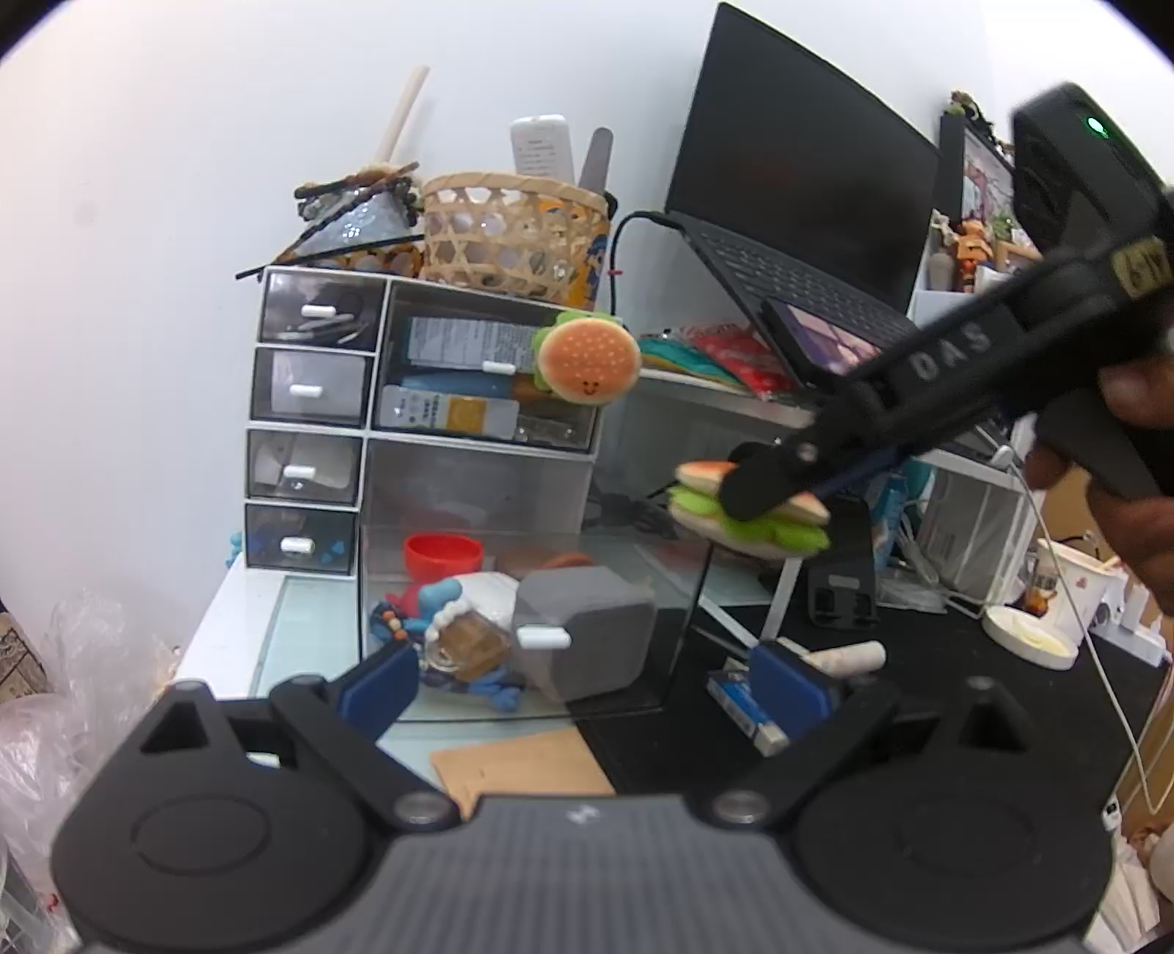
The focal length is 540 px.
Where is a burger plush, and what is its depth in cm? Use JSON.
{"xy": [585, 359], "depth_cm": 29.6}
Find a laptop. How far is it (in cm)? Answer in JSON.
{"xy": [800, 194], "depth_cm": 43.1}
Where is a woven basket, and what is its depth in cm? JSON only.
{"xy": [507, 233], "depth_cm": 27.2}
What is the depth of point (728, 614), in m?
0.366
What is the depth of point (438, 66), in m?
0.347
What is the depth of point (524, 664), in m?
0.218
